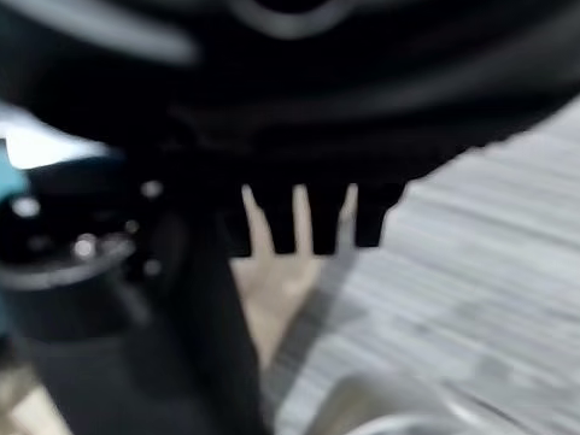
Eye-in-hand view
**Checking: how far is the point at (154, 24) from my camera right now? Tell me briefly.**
The point at (154, 24) sits 0.05 metres from the camera.

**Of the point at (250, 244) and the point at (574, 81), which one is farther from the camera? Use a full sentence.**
Of the two, the point at (574, 81) and the point at (250, 244), the farther is the point at (250, 244).

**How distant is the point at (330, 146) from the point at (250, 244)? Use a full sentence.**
The estimated distance from the point at (330, 146) to the point at (250, 244) is 0.07 metres.

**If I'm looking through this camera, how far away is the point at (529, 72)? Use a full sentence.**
From where the picture was taken, the point at (529, 72) is about 0.05 metres away.

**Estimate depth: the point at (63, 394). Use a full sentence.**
Measured from the camera, the point at (63, 394) is 0.06 metres away.

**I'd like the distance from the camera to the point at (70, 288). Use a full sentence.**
Measured from the camera, the point at (70, 288) is 0.05 metres away.

